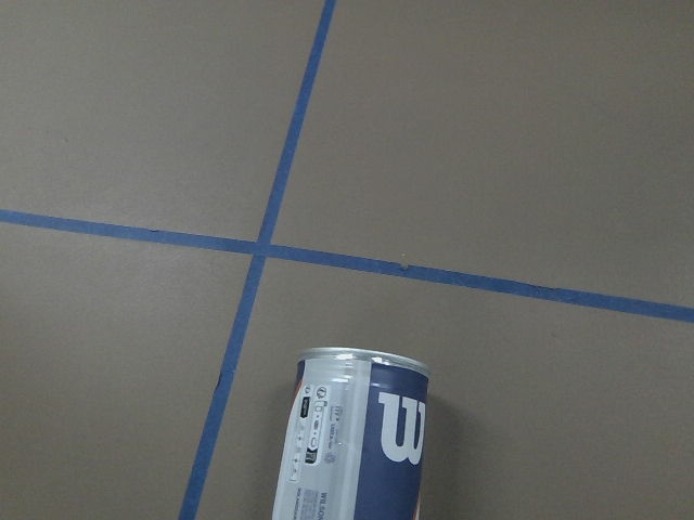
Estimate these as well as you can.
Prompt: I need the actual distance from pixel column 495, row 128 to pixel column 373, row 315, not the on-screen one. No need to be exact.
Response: 17 cm

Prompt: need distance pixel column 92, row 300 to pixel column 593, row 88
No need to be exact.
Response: 41 cm

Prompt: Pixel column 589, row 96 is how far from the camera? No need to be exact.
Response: 39 cm

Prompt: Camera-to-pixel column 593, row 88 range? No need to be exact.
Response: 39 cm

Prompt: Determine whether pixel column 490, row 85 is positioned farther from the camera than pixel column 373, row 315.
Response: yes

